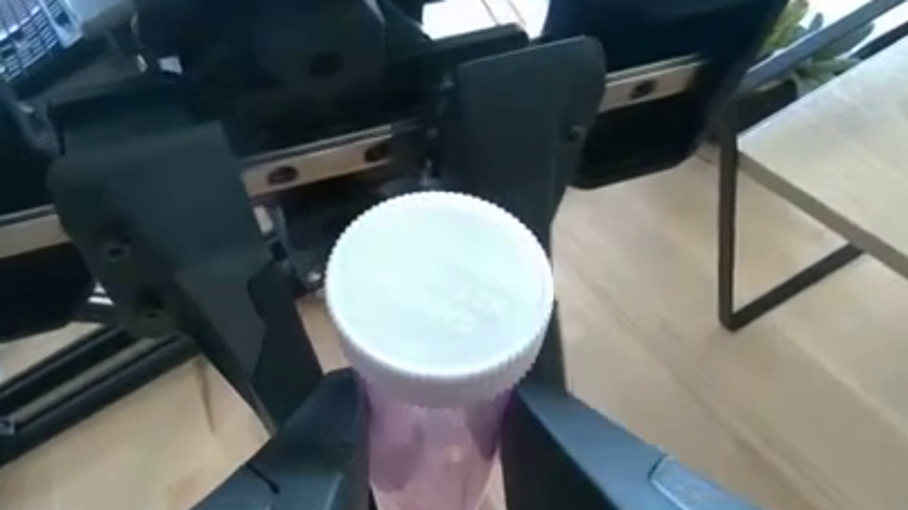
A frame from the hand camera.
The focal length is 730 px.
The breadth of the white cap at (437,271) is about 2.5 cm.
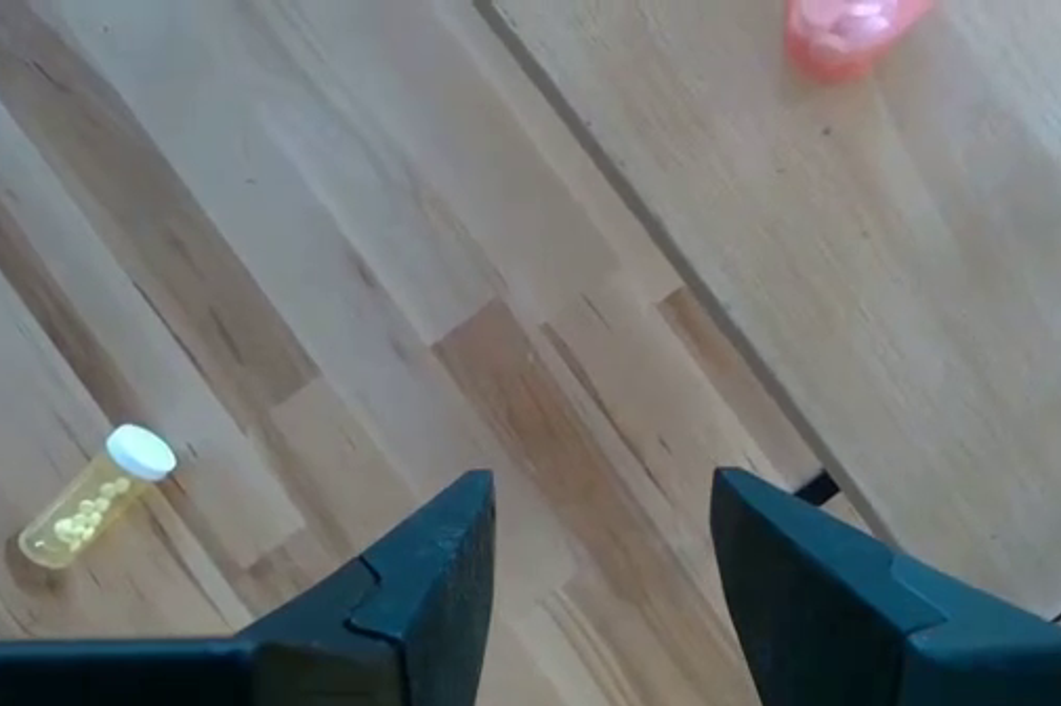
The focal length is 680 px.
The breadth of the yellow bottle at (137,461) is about 2.3 cm.
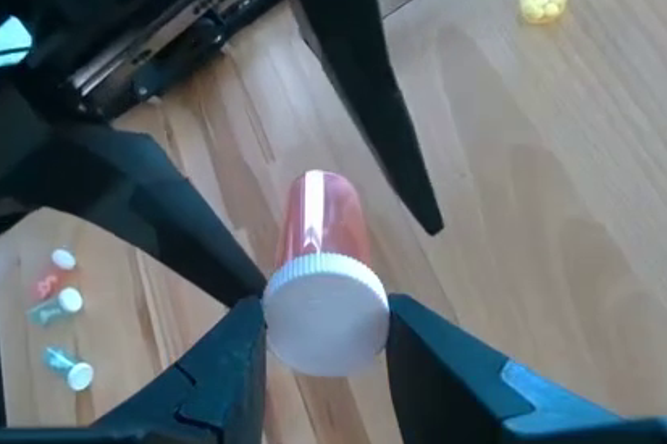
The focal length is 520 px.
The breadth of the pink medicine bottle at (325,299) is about 2.0 cm.
